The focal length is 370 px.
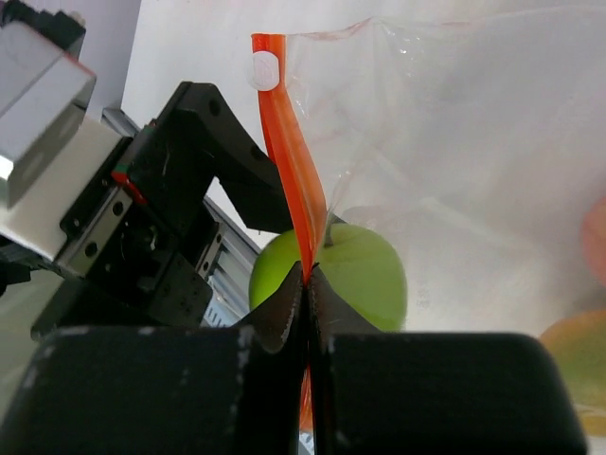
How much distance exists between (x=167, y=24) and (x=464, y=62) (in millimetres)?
449

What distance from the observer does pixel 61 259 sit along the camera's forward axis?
14.1cm

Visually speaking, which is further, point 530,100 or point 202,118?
point 530,100

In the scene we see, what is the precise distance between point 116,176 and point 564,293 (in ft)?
0.983

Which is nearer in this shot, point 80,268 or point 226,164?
point 80,268

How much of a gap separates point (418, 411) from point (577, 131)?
0.288m

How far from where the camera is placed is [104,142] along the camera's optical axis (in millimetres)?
155

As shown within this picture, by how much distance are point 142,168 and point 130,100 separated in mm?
560

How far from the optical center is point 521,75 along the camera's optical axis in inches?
10.49

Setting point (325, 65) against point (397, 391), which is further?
point (325, 65)

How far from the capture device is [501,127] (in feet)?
0.919

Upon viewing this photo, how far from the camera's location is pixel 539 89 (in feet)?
0.854

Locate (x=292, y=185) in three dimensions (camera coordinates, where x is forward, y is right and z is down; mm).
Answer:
(152, -6, -15)

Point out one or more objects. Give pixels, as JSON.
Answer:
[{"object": "orange-red zipper strip", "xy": [292, 161]}]

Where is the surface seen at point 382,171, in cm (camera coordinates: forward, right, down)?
(33.9, 7.0, -4.6)

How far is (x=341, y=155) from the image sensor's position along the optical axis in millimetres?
346

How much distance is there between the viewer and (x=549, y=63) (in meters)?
0.253

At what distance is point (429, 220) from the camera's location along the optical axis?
0.322m
